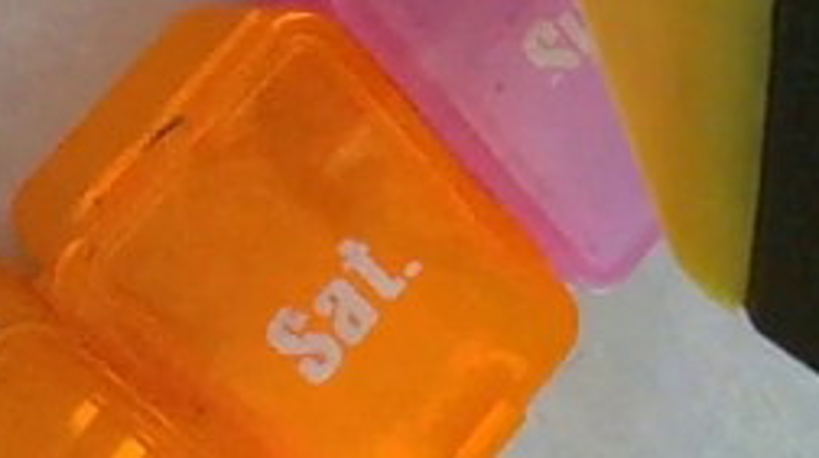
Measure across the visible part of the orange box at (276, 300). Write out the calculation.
Real span ≈ 2.8 cm
Edges: (171, 412), (434, 134)
Apparent span = √((434 - 171)² + (412 - 134)²) = 383 px
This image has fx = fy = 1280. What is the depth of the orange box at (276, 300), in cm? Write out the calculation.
Distance from the camera = focal length · real span / apparent span = 1280 · 2.8 / 383 = 9.4 cm
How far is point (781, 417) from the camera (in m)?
0.152
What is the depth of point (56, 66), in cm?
10.6
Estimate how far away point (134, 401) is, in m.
0.089
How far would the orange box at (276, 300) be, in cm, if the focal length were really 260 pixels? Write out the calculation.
Distance from the camera = focal length · real span / apparent span = 260 · 2.8 / 383 = 1.9 cm
